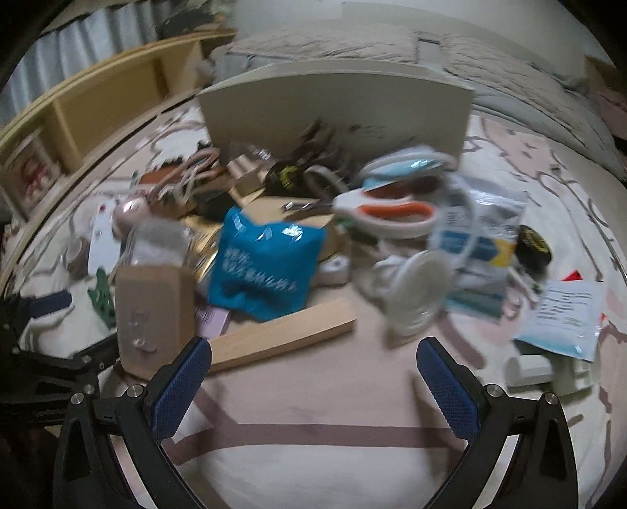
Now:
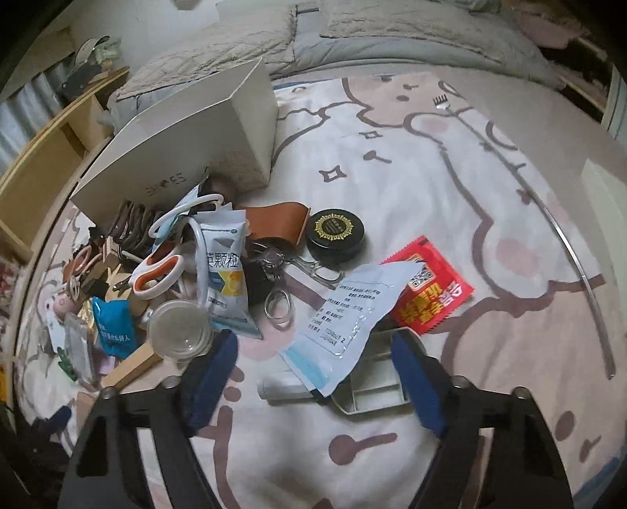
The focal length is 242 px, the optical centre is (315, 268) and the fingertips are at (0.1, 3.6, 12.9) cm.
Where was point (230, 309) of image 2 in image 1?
[495, 282]
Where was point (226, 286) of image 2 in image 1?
[499, 257]
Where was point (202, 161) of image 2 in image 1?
[409, 129]
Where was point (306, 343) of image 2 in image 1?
[549, 329]
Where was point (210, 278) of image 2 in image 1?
[475, 243]
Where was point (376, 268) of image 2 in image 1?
[565, 282]
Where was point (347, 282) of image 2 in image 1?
[552, 287]
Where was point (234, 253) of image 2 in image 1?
[513, 227]
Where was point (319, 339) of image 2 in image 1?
[564, 325]
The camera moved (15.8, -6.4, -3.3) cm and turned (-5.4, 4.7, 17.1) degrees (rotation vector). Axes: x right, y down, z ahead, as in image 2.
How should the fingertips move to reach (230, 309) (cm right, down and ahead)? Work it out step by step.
Same point in image 1: (495, 282)
Lens distortion: too large to triangulate
Depth by eye ≈ 16.2 cm
Right of the camera ≈ -6.0 cm
Down from the camera ≈ 2.8 cm
Offset = (right, down, depth) − fingertips = (-6.0, 2.8, 16.2) − (0.1, 3.6, 12.9) = (-6.1, -0.8, 3.3) cm
Between the fingers? no
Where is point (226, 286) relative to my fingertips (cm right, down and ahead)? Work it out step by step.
Same point in image 1: (499, 257)
Lens distortion: too large to triangulate
Depth by eye ≈ 15.8 cm
Right of the camera ≈ -6.1 cm
Down from the camera ≈ 1.2 cm
Offset = (right, down, depth) − fingertips = (-6.1, 1.2, 15.8) − (0.1, 3.6, 12.9) = (-6.2, -2.4, 2.9) cm
Between the fingers? no
